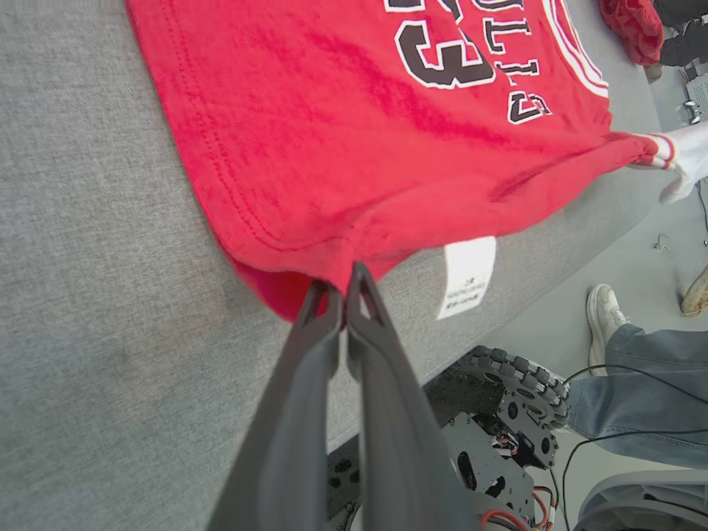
Q1. How much distance separates the camera from pixel <12, 297>?
A1. 10.2 centimeters

Q2. Not the pixel distance, the real one: how far is pixel <661, 498> from pixel <303, 354>?
A2. 36.9 centimeters

Q3. how much behind pixel <54, 324> is pixel <661, 498>
A3. 17.9 centimeters

Q4. What is the distance between the camera and pixel <578, 285>?
A4. 99.2 centimeters

Q5. whats closer to the camera pixel <391, 60> or pixel <303, 354>
A5. pixel <303, 354>

